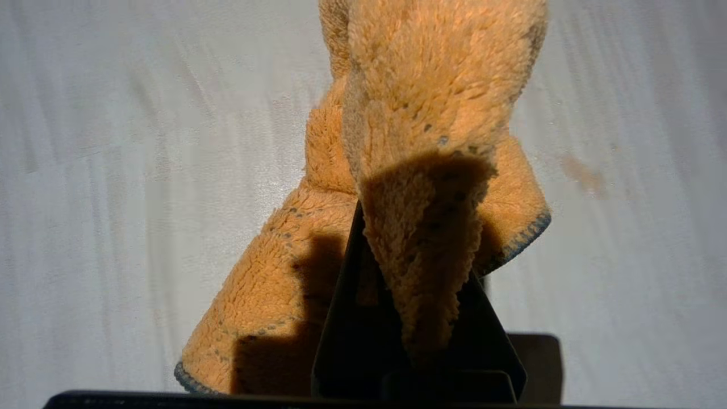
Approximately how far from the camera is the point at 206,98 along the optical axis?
162mm

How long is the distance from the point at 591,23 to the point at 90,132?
22.8cm

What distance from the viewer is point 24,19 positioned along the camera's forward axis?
0.168 m

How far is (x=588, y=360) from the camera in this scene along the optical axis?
0.477ft

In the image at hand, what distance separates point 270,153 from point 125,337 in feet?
0.311

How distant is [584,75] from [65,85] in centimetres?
23.0

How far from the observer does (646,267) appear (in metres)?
0.150

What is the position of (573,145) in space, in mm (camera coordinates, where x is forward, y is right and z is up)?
(157, 90, 28)

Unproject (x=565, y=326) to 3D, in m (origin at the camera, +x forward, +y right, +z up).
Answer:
(0.147, 0.081, -0.047)

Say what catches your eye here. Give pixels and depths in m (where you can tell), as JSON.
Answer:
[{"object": "pale tabletop", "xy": [113, 171], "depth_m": 0.157}, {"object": "orange-yellow cloth", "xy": [420, 113]}]

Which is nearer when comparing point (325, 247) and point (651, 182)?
point (325, 247)

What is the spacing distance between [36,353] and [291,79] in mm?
153

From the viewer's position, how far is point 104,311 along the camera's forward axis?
5.86 inches

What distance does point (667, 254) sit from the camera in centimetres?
15.1

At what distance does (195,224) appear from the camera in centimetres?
15.4

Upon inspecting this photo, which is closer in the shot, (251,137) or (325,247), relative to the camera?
(325,247)

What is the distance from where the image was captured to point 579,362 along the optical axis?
0.145m
